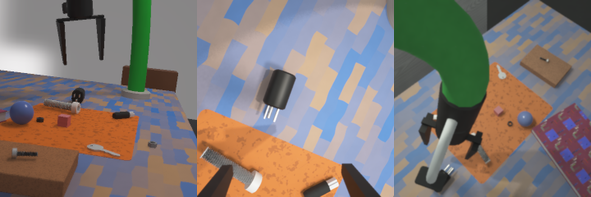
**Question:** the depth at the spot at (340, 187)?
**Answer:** 257 millimetres.

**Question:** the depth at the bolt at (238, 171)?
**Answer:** 193 millimetres.

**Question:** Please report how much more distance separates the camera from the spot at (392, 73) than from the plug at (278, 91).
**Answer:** 82 millimetres.

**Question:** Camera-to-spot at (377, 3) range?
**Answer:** 242 millimetres.

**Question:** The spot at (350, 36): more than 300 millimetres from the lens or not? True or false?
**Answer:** False.

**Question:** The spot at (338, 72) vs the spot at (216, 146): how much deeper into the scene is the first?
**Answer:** 37 millimetres.

